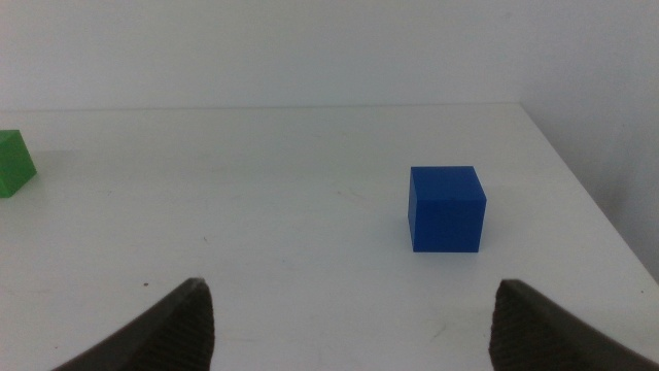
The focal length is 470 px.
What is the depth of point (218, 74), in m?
0.620
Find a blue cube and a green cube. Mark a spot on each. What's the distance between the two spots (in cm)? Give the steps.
Blue cube: at (446, 208), depth ≈ 35.0 cm
Green cube: at (14, 162), depth ≈ 47.0 cm
Difference across the image ≈ 40.6 cm
Depth difference = 47.0 − 35.0 = 12.0 cm
Distance = √(difference across the image² + depth difference²) = √(40.6² + 12.0²) = 42.3 cm
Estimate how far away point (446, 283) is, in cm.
34.7
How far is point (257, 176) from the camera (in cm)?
48.3
